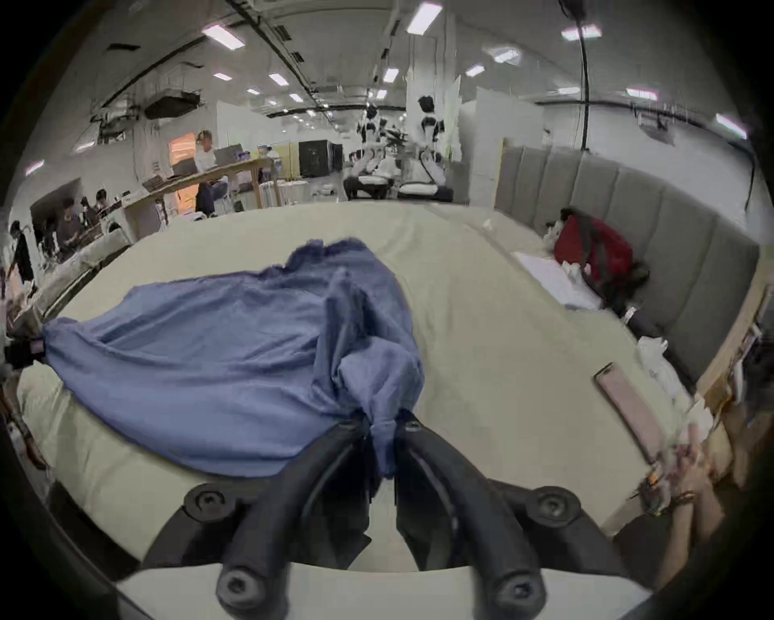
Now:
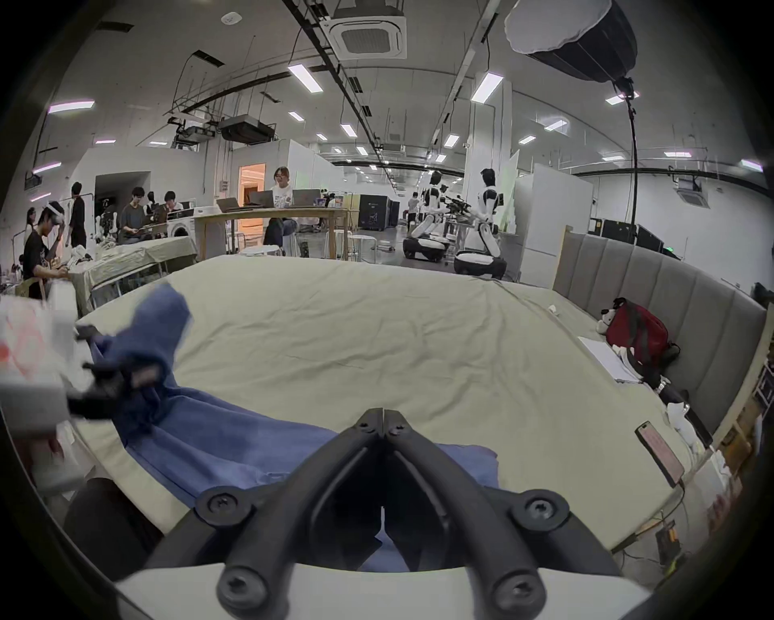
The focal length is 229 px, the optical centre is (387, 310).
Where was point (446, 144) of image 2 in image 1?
[386, 79]
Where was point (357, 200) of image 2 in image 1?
[296, 148]
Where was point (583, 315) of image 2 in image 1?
[526, 231]
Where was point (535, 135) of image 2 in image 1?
[483, 65]
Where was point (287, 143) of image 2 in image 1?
[214, 105]
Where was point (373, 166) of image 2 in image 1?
[310, 112]
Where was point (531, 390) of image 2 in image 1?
[426, 322]
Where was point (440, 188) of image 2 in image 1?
[379, 122]
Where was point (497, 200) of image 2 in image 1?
[437, 127]
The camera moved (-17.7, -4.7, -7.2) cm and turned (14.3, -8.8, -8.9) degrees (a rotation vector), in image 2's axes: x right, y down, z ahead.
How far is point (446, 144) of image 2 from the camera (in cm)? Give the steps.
Match in image 1: (386, 79)
Lens distortion: too large to triangulate
Depth ~ 590.0 cm
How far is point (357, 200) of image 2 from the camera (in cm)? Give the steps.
Match in image 1: (296, 148)
Lens distortion: too large to triangulate
Depth ~ 760.0 cm
